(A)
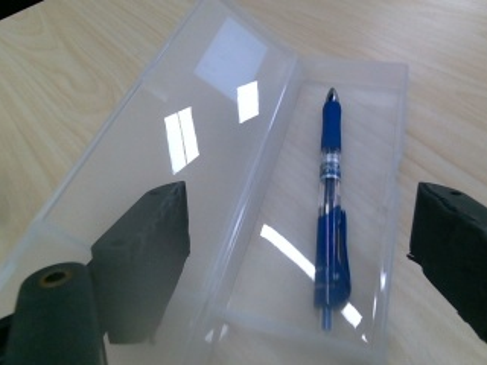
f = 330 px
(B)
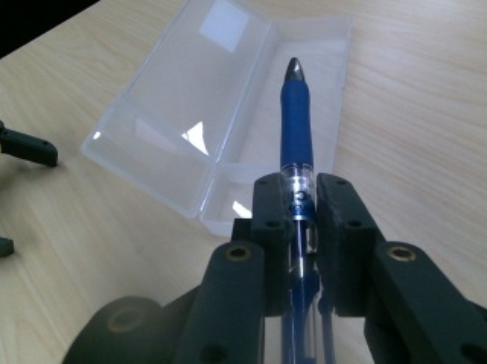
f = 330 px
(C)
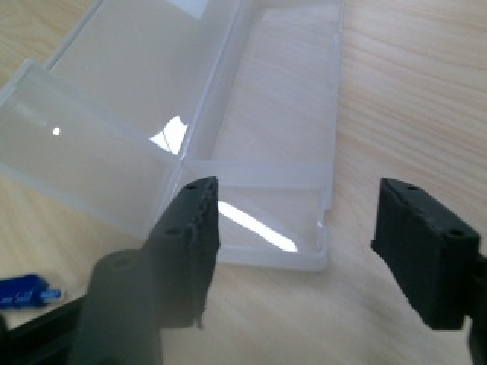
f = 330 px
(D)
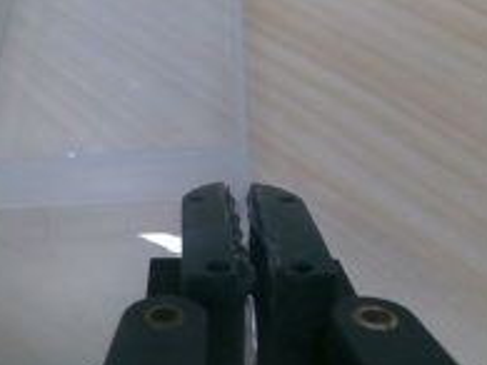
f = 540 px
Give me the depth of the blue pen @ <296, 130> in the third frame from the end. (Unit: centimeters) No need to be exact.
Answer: 11 cm
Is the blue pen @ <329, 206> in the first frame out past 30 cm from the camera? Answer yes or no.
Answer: No
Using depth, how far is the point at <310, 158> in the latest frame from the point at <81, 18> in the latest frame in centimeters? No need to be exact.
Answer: 8 cm
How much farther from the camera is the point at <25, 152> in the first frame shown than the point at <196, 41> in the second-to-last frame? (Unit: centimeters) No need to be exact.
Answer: 4 cm
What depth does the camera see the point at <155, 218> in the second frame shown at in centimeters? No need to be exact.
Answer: 23 cm
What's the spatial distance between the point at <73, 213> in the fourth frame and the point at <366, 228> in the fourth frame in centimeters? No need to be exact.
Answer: 6 cm
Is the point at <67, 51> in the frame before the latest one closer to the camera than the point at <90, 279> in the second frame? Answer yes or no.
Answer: Yes
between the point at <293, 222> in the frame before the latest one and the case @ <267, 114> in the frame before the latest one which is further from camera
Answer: The case @ <267, 114> in the frame before the latest one
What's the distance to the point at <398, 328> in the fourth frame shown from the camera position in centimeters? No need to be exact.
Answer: 7 cm
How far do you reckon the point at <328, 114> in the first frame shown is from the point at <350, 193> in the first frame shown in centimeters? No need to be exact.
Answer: 6 cm
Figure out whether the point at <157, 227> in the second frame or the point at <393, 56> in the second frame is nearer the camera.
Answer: The point at <157, 227> in the second frame
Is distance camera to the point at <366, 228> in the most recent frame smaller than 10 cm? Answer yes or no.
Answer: No
